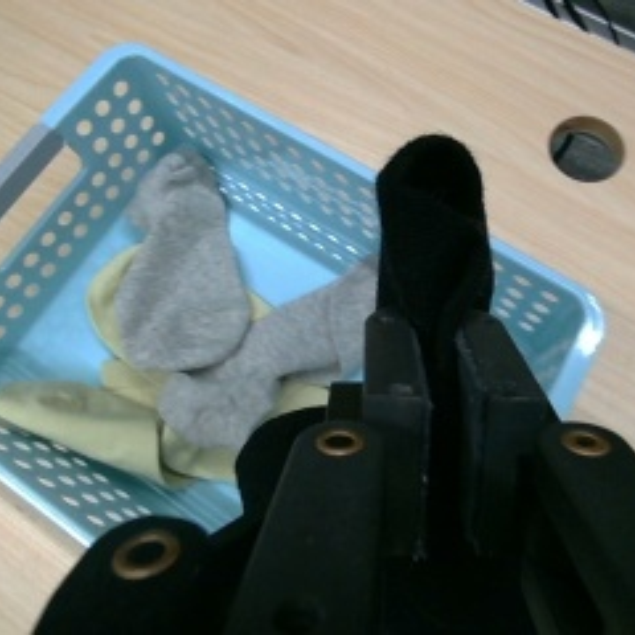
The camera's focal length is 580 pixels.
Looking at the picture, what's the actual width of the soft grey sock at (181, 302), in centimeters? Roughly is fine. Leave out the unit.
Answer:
6
